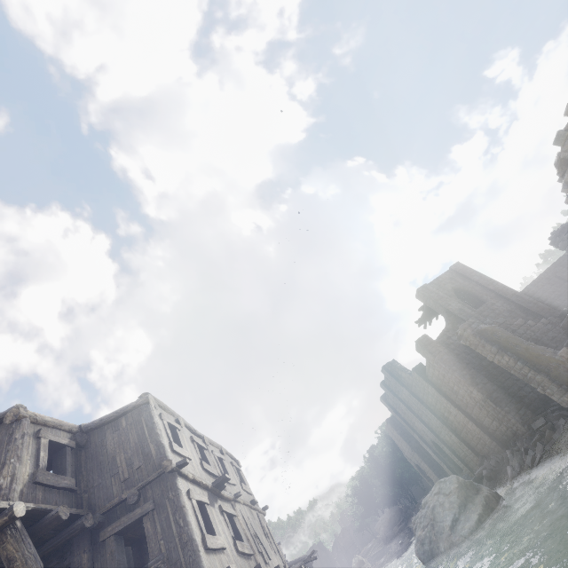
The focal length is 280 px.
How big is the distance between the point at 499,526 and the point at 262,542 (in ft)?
47.8

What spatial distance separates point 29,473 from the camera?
672 cm

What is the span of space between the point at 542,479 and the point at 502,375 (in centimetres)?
733

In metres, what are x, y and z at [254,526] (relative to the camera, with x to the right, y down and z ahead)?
(-1.22, 9.93, 11.62)

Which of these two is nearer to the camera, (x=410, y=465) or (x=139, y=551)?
(x=139, y=551)

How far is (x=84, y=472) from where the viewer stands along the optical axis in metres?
8.24

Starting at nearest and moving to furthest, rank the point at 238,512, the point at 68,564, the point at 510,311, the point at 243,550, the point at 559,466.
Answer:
the point at 68,564
the point at 243,550
the point at 238,512
the point at 559,466
the point at 510,311

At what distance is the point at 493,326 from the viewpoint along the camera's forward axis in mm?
18297

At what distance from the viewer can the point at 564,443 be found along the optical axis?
15.8 m

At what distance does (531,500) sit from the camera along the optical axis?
1559 centimetres

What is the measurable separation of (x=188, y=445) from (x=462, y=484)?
744 inches

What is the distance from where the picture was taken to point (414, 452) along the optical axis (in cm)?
4075

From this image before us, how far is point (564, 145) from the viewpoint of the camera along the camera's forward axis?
36.1 feet

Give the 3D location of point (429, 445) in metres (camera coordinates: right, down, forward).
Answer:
(18.22, 20.10, 35.44)

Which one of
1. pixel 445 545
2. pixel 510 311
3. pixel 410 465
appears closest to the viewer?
pixel 445 545

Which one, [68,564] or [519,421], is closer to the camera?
[68,564]

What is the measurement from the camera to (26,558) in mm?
5531

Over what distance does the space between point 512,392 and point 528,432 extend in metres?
2.69

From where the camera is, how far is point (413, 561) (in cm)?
2995

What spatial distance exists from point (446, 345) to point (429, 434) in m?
15.3

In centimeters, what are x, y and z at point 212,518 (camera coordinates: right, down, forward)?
(-208, 684, 827)

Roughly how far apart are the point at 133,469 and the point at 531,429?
23705mm
